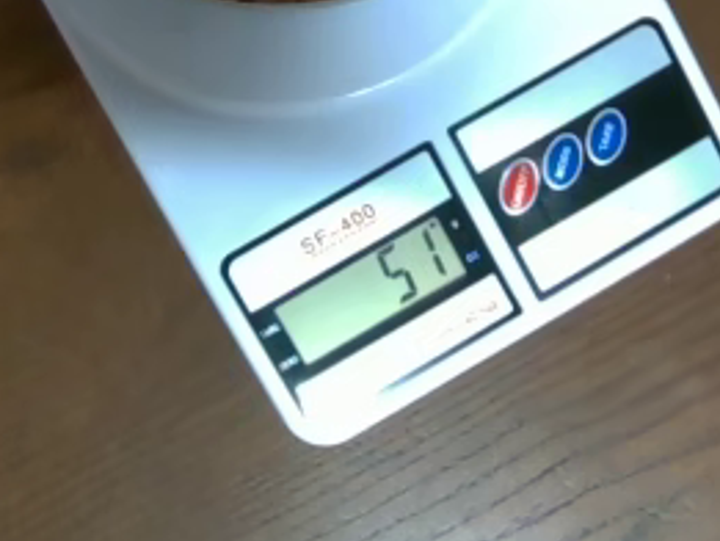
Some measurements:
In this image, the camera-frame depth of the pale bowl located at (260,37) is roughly 21 centimeters.
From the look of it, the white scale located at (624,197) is 26 centimeters from the camera.
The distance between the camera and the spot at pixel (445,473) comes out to 27 centimeters.
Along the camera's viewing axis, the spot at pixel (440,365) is 25 centimeters out.
